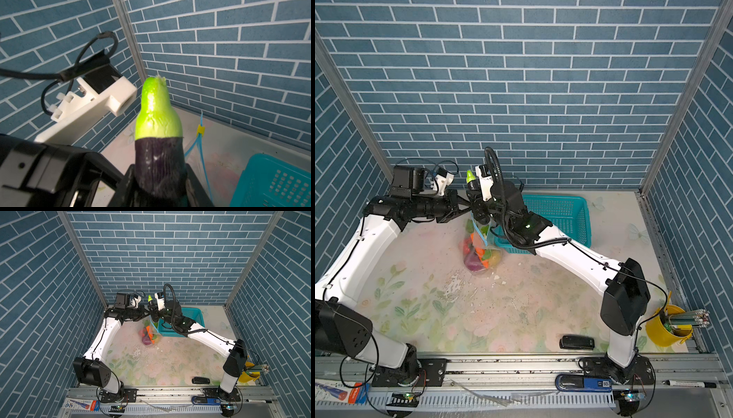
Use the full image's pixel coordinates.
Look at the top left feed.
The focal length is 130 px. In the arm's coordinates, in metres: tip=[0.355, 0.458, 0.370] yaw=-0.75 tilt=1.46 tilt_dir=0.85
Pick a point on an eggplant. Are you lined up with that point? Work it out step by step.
Eggplant: at (159, 155)
Going straight down, the gripper lands at: (156, 171)
Error right in the picture: about 0.008 m
Error up in the picture: about -0.007 m, after correcting for the viewing angle (in raw pixels, the point is above the landing spot)
Picture right, in the arm's axes = (cos(yaw), sin(yaw)) = (cos(-0.75), sin(-0.75)) = (0.732, -0.682)
Picture up, in the arm's axes = (-sin(yaw), cos(yaw)) = (0.682, 0.732)
Move = error right * picture right + error up * picture up = 0.008 * (0.732, -0.682) + (-0.007) * (0.682, 0.732) = (0.001, -0.011) m
Target = tip + move = (0.355, 0.458) + (0.001, -0.011) = (0.356, 0.447) m
Length of the move = sqrt(0.001^2 + (-0.011)^2) = 0.011 m
Lined up (within 0.02 m)? 0.011 < 0.02, so yes
